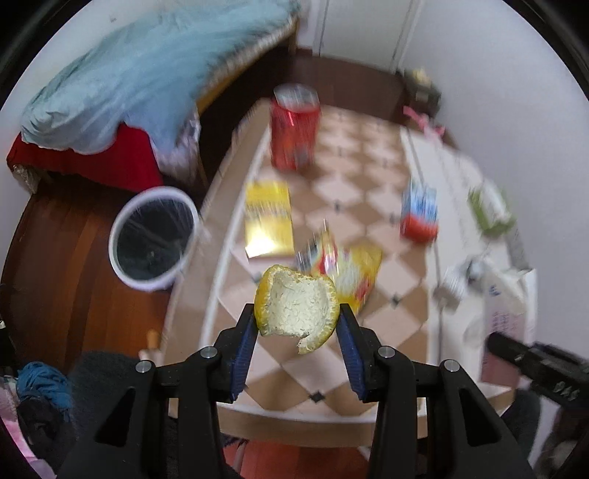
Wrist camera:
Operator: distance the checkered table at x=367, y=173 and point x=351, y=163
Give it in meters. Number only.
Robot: 0.033
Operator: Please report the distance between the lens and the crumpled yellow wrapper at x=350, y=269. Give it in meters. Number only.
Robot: 0.223
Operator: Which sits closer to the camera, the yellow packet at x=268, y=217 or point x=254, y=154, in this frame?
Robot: yellow packet at x=268, y=217
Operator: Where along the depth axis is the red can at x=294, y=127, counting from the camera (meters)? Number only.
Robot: 0.252
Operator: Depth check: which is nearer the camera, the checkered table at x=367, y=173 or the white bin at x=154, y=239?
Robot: checkered table
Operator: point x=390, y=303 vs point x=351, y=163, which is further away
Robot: point x=351, y=163
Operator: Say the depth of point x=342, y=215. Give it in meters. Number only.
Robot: 0.306
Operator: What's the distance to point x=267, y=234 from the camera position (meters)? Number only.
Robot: 0.271
